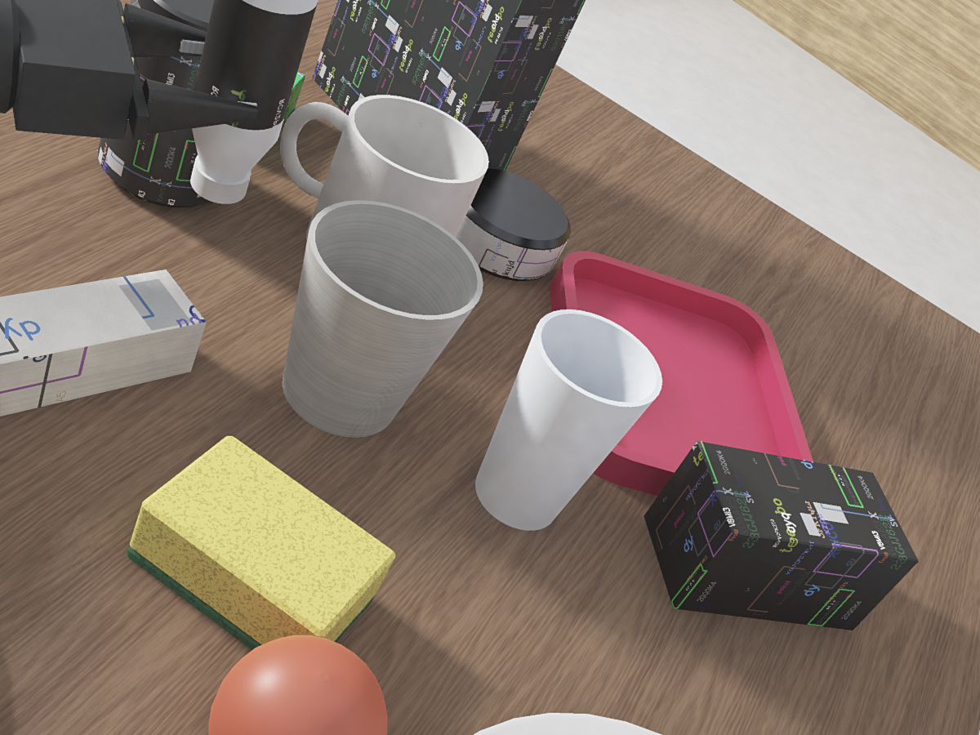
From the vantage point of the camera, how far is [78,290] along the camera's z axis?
575 millimetres

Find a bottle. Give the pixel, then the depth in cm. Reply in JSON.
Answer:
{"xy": [251, 73], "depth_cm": 57.7}

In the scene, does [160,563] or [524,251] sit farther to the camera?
[524,251]

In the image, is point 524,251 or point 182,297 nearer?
point 182,297

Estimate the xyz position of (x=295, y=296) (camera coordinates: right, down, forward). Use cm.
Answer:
(-11.3, -4.2, 69.5)

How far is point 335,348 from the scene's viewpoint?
58.1 cm

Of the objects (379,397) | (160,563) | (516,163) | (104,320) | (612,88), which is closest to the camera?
(160,563)

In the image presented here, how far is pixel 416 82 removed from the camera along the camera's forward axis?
807mm

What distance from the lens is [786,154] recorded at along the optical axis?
10.622ft

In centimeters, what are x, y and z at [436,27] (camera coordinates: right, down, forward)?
(-3.5, -22.3, 78.4)

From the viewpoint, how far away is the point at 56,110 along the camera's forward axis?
21.44 inches

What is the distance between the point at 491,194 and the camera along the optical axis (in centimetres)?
79.5

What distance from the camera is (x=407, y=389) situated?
0.613 m

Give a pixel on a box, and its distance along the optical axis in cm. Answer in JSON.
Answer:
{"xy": [776, 538], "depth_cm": 59.7}

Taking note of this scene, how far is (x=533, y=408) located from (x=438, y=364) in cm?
13.6

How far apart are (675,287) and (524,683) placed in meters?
0.364

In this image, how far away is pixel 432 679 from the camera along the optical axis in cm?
53.4

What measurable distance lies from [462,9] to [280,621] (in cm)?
43.5

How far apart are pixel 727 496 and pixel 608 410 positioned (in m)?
0.092
